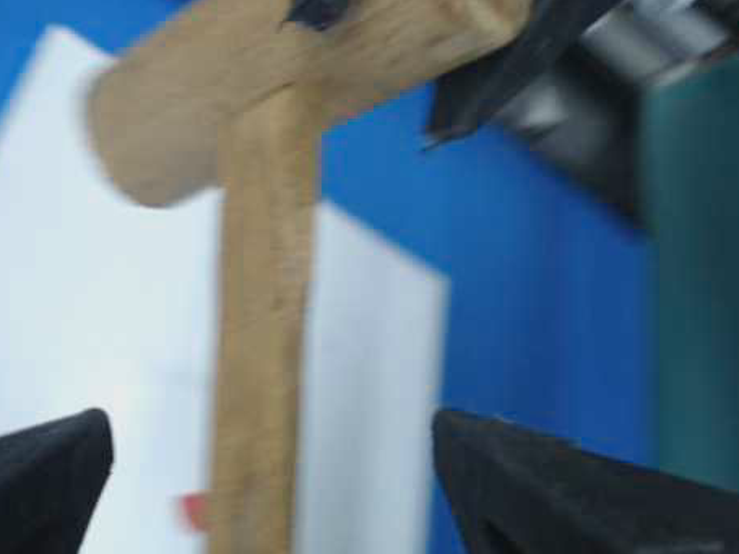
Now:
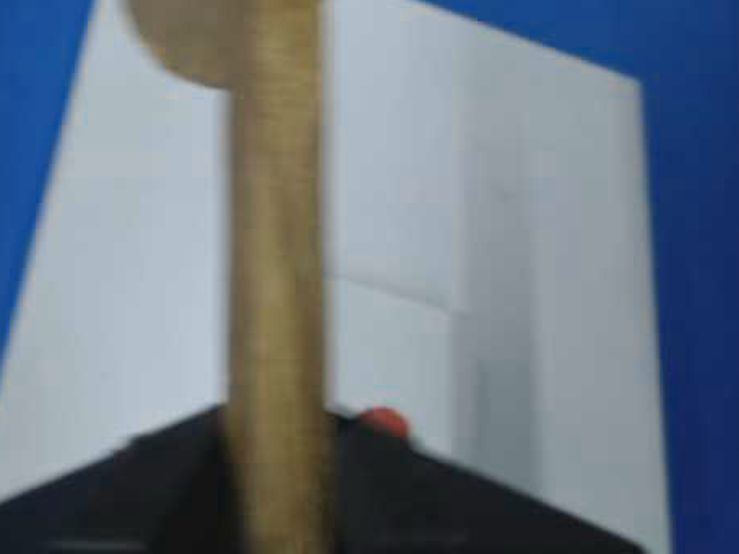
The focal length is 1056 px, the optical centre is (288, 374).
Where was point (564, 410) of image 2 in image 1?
[348, 535]
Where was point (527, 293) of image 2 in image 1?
[337, 433]
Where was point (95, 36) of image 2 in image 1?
[28, 131]
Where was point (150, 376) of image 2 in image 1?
[15, 426]
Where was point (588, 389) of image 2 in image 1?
[371, 522]
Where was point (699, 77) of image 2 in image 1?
[501, 294]
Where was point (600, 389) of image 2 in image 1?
[380, 525]
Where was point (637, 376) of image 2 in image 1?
[410, 521]
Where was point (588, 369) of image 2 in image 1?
[374, 507]
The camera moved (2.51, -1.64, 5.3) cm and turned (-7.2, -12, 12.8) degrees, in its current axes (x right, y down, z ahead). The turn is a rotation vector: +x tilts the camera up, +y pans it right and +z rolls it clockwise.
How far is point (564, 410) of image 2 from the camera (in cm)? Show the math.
Match in image 1: (348, 535)
Lens distortion: small
Without the rotation = (348, 535) rotated by (7.2, 12, -12.8) degrees = (593, 362)
Disparity in y = 362 - 410 = -48 px
Pixels from centre = 362 - 374 = -12 px
Depth = (focal length * move down - pixels from centre * move ahead) / disparity = (1056 * (-1.64) - (-12) * 5.3) / (-48) = (-1731.84 - (-63.6)) / (-48) = -1668.24 / (-48) = 34.8 cm
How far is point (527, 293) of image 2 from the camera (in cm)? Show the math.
Match in image 1: (337, 433)
Lens distortion: small
Without the rotation = (337, 433) rotated by (7.2, 12, -12.8) degrees = (560, 262)
Disparity in x = 560 - 527 = 33 px
Pixels from centre = 560 - 288 = 272 px
Depth = (focal length * move right - pixels from centre * move ahead) / disparity = (1056 * 2.51 - 272 * 5.3) / 33 = (2650.56 - 1441.6) / 33 = 1208.96 / 33 = 36.6 cm
